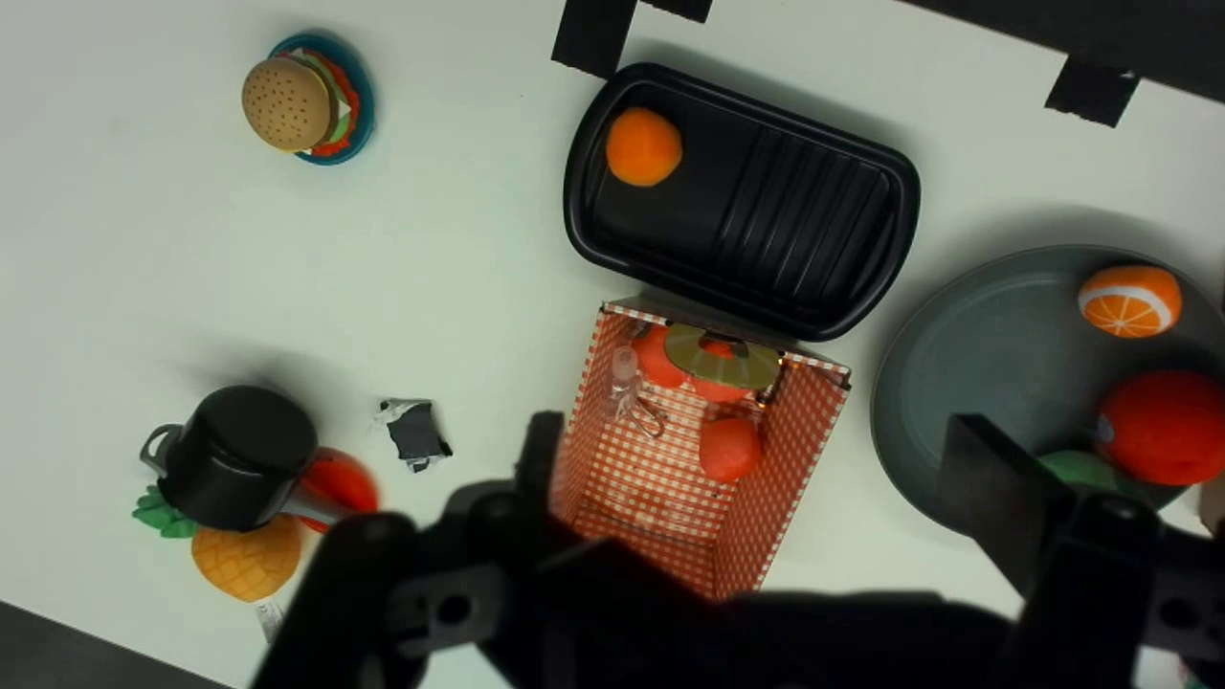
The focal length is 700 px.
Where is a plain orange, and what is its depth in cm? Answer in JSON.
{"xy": [643, 146], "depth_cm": 50.0}
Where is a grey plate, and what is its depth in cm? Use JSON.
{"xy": [958, 354], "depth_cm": 55.3}
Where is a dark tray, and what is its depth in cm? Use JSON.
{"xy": [794, 219], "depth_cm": 53.5}
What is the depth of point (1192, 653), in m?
0.113
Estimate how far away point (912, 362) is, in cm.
55.6
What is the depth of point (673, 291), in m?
0.557
